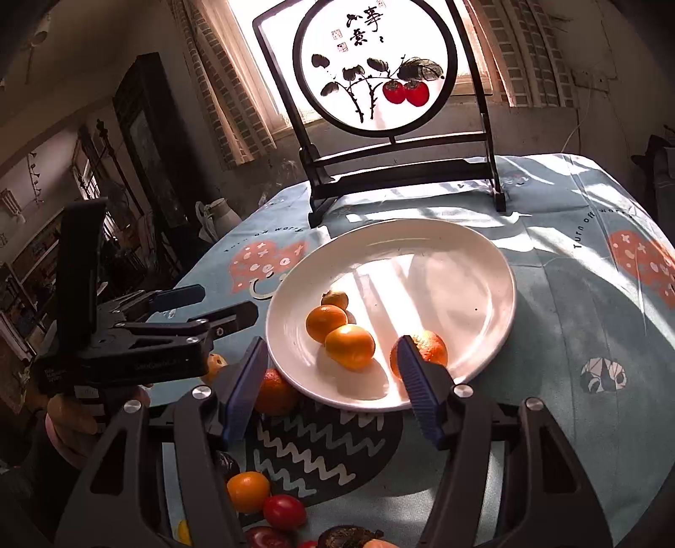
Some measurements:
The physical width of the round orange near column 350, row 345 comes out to 41 millimetres.
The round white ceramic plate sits 295 millimetres from the camera.
